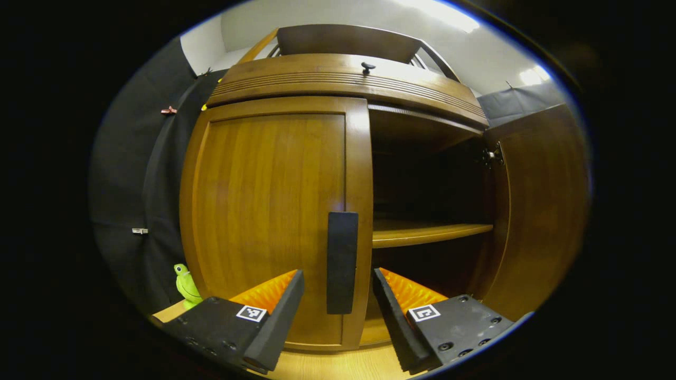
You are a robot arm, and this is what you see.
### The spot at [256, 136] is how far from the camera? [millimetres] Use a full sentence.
Looking through the camera, the spot at [256, 136] is about 199 millimetres away.

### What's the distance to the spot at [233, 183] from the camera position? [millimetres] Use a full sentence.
The range from the camera to the spot at [233, 183] is 190 millimetres.

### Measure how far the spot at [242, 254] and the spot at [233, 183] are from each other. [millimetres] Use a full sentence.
The vector from the spot at [242, 254] to the spot at [233, 183] has a length of 106 millimetres.

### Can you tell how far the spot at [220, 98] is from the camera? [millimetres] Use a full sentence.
The scene depth at the spot at [220, 98] is 197 millimetres.

